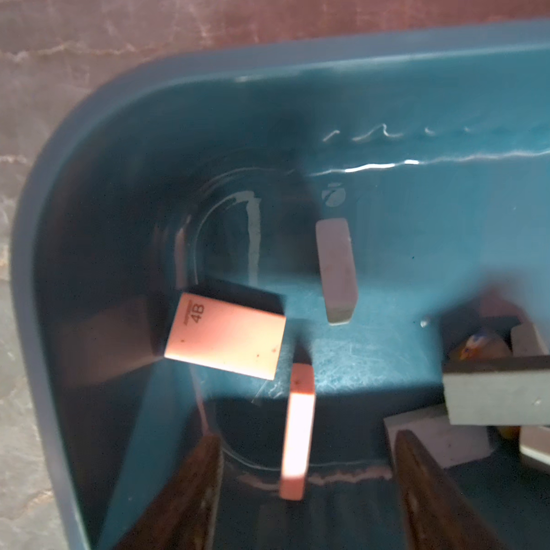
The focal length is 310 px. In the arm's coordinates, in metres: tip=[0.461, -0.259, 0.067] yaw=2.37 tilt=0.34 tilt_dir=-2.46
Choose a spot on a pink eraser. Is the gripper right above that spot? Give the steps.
Pink eraser: pixel (300, 405)
Spot straight below the gripper: (305, 404)
Gap right in the picture: about -0.001 m
Gap up in the picture: about 0.000 m
Picture right, in the arm's axes = (cos(yaw), sin(yaw)) = (cos(2.37), sin(2.37)) = (-0.717, 0.697)
Picture up, in the arm's axes = (-sin(yaw), cos(yaw)) = (-0.697, -0.717)
Move = gap right * picture right + gap up * picture up = -0.001 * (-0.717, 0.697) + 0.000 * (-0.697, -0.717) = (0.001, -0.001) m
New position = tip + move = (0.461, -0.259) + (0.001, -0.001) = (0.462, -0.260) m
Distance to move = sqrt(0.001^2 + (-0.001)^2) = 0.001 m
Lined up (within 0.02 m)? 0.001 < 0.02, so yes
